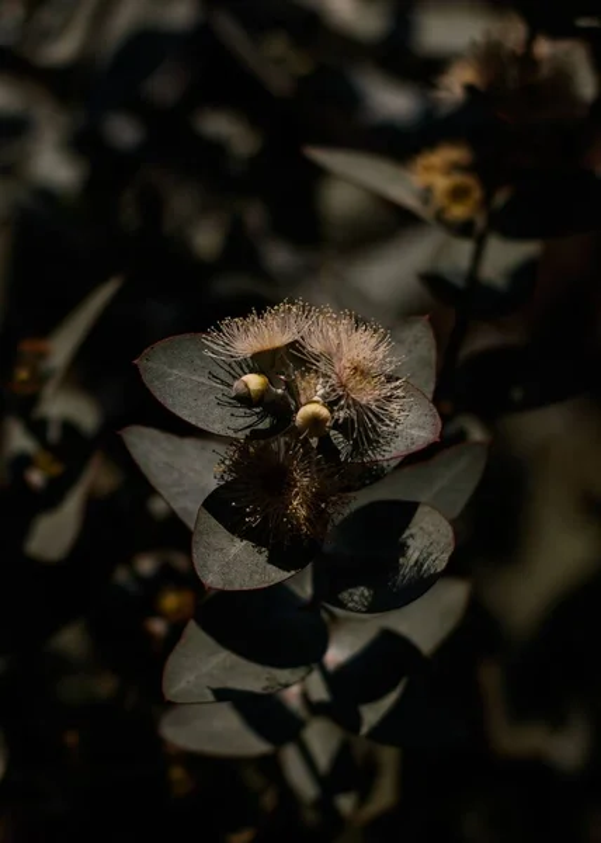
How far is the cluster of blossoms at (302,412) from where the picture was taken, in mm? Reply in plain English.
The z-distance from the camera to the cluster of blossoms at (302,412) is 293 millimetres.
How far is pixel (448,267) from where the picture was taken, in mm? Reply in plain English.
The z-distance from the camera to pixel (448,267) is 392 millimetres.
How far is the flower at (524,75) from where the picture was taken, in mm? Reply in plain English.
The z-distance from the camera to the flower at (524,75) is 398 millimetres.
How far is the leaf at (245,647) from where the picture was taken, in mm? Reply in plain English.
The z-distance from the camera to the leaf at (245,647) is 321 millimetres.
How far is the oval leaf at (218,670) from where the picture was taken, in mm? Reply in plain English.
The z-distance from the camera to the oval leaf at (218,670) is 319 millimetres.
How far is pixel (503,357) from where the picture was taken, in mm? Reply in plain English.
The z-distance from the camera to pixel (503,357) is 390 millimetres.
